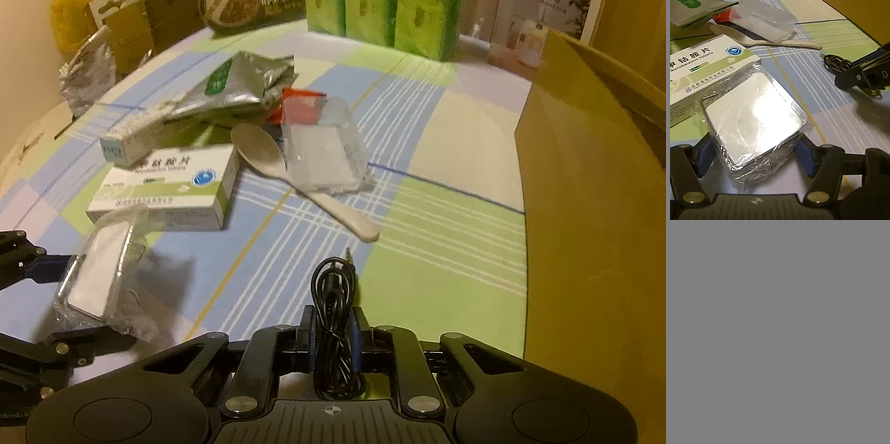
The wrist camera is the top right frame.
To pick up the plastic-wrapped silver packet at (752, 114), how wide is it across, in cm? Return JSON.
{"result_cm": 6.1}
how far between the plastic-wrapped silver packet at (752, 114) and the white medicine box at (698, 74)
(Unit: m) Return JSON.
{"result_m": 0.082}
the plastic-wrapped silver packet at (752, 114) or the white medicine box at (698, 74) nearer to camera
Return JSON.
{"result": "plastic-wrapped silver packet"}
